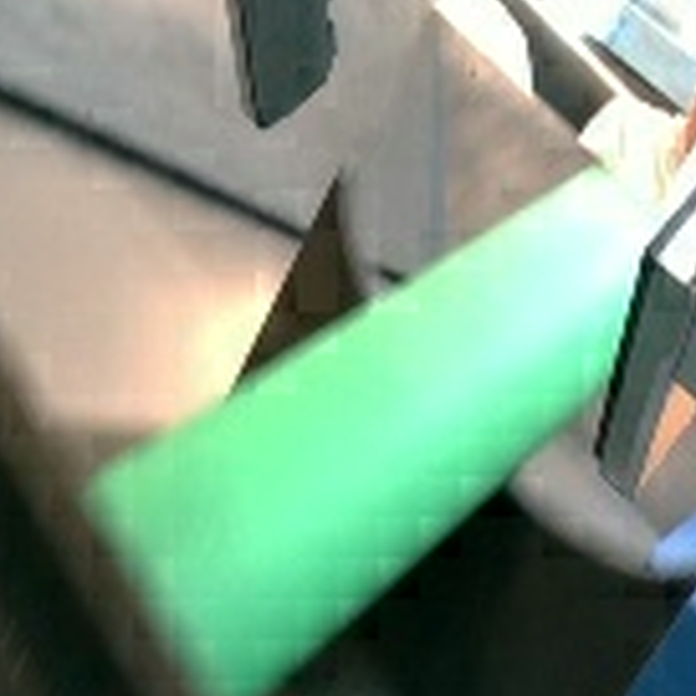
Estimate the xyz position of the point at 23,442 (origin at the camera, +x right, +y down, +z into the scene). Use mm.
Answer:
(-49, 11, 124)

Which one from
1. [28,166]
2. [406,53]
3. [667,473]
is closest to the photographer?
[28,166]

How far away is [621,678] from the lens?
0.551ft

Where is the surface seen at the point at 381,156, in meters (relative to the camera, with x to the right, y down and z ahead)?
(0.026, -0.106, 0.597)

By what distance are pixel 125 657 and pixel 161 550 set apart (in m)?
0.021

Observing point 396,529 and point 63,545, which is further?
point 396,529

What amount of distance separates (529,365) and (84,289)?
0.515 ft

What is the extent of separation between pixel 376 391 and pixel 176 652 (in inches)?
2.34

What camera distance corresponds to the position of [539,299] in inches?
7.00

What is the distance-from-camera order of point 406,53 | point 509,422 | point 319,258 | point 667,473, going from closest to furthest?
point 509,422
point 319,258
point 667,473
point 406,53

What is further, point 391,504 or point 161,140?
point 161,140

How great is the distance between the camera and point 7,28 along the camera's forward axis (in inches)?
13.21

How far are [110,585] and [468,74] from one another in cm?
63.2

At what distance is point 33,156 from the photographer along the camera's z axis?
316 millimetres

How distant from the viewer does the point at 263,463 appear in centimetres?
14.1

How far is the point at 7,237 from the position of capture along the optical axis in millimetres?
256

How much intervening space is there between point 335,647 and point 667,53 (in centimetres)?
368.8

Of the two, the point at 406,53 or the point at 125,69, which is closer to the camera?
the point at 125,69

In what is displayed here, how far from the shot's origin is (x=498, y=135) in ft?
2.199

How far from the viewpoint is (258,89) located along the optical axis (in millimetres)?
179

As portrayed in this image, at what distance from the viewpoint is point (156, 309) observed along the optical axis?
290 millimetres

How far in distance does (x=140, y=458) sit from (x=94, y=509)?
25mm

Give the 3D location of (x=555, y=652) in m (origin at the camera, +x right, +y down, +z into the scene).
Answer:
(0.047, 0.052, 0.176)
